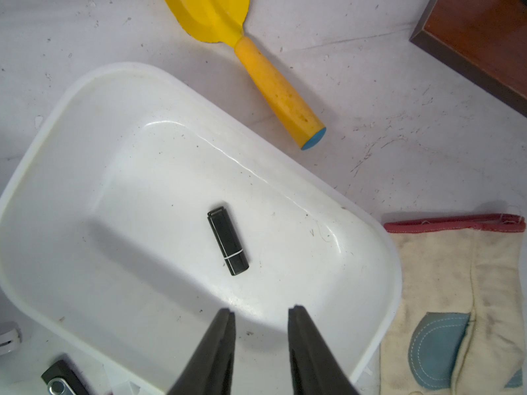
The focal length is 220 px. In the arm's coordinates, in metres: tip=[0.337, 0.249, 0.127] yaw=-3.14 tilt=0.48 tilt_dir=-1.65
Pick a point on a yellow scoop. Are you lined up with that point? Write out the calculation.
Yellow scoop: pixel (212, 19)
Where the gripper would land: (257, 255)
Error right in the image ~ -0.040 m
Error up in the image ~ 0.190 m
Image right, in the arm's axes = (cos(yaw), sin(yaw)) = (cos(-3.14), sin(-3.14)) = (-1.000, -0.002)
Image up, in the arm's axes = (-sin(yaw), cos(yaw)) = (0.002, -1.000)
Move = error right * image right + error up * image up = -0.040 * (-1.000, -0.002) + 0.190 * (0.002, -1.000) = (0.040, -0.190) m
Target = tip + move = (0.337, 0.249) + (0.040, -0.190) = (0.377, 0.059) m
Length of the move = sqrt(0.040**2 + (-0.190)**2) = 0.194 m
Lined up (within 0.02 m)? 0.194 >= 0.02, so no
